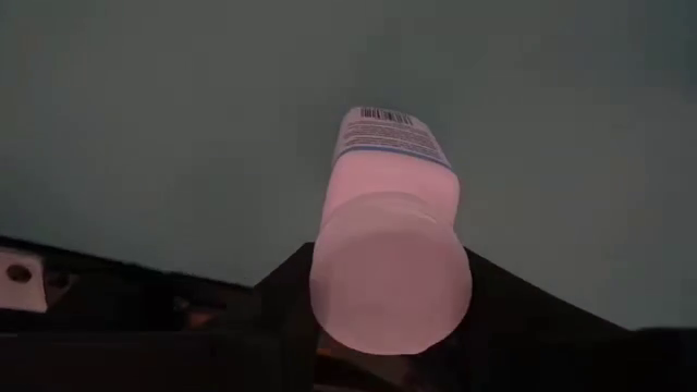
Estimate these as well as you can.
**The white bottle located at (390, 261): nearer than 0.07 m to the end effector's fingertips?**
Yes

